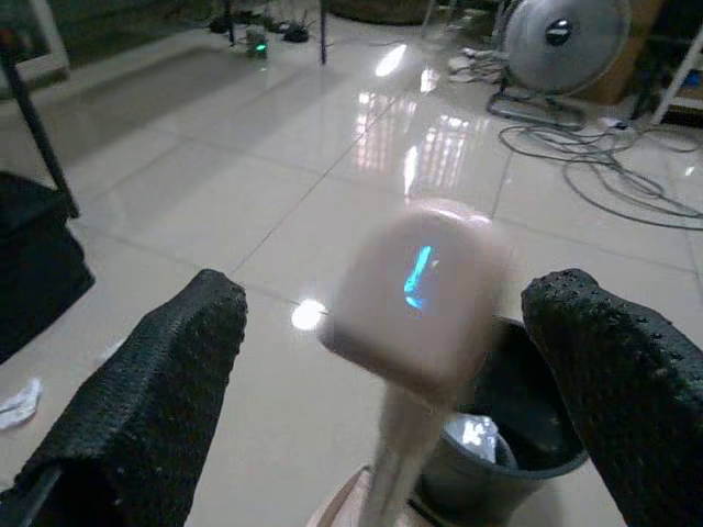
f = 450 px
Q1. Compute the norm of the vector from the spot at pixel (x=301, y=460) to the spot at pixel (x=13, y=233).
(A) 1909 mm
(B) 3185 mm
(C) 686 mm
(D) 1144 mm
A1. C

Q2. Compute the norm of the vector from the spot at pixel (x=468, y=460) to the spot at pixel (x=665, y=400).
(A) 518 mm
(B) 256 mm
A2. A

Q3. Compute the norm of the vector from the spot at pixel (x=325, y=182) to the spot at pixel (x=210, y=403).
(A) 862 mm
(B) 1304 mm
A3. B

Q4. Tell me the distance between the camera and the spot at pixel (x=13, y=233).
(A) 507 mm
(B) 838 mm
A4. B

